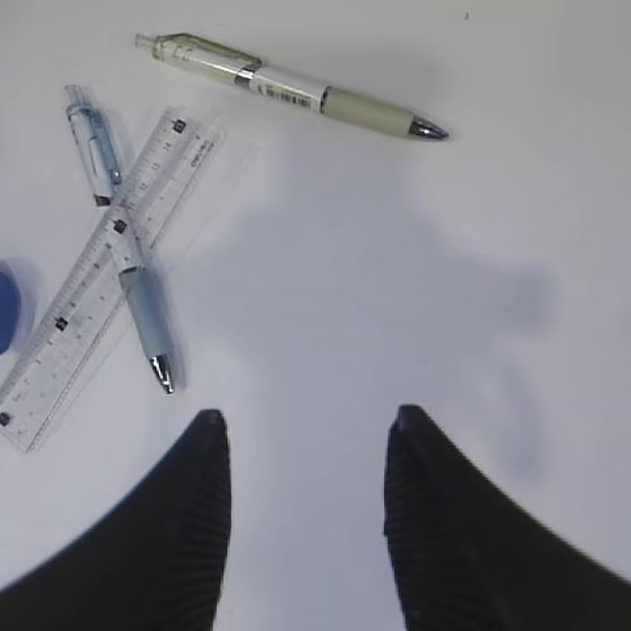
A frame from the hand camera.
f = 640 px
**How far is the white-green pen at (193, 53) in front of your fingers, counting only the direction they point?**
Around 20.7 cm forward.

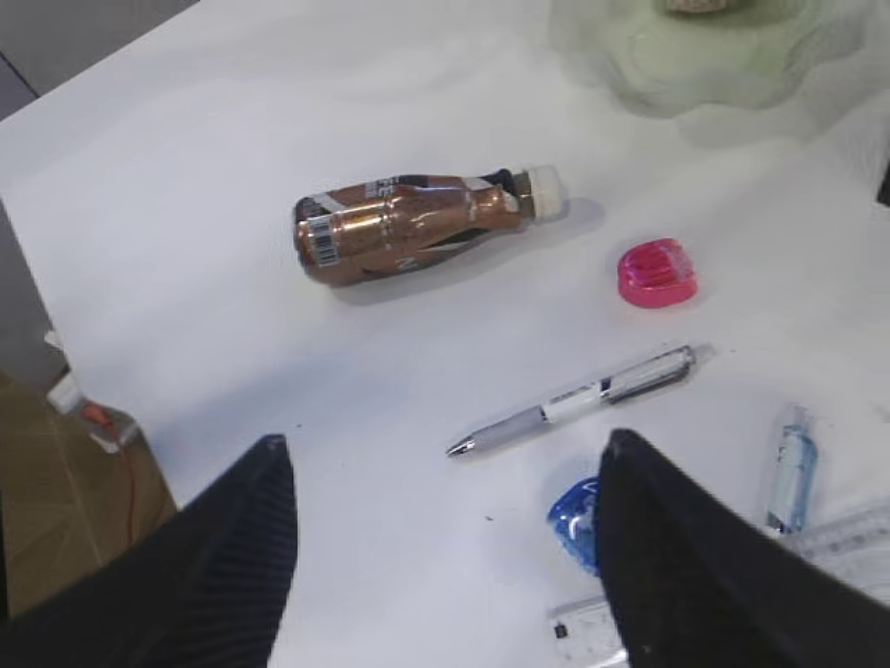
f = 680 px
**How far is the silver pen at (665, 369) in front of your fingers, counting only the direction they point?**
Around 20.7 cm forward.

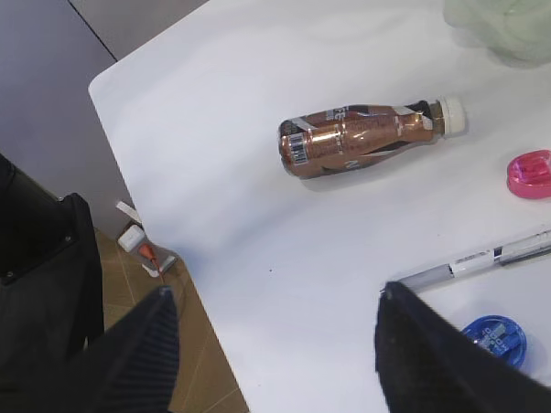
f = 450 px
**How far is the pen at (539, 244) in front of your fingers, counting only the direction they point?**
Around 18.1 cm forward.

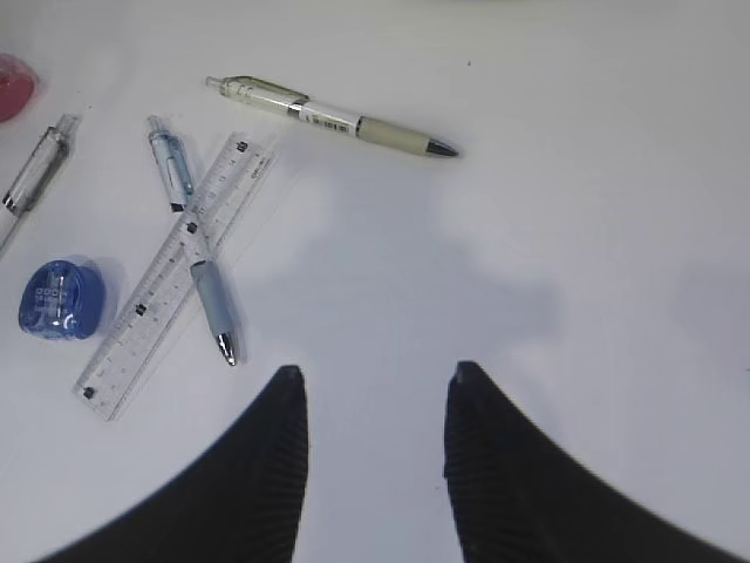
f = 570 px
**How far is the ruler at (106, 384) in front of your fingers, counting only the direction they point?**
Around 14.8 cm forward.

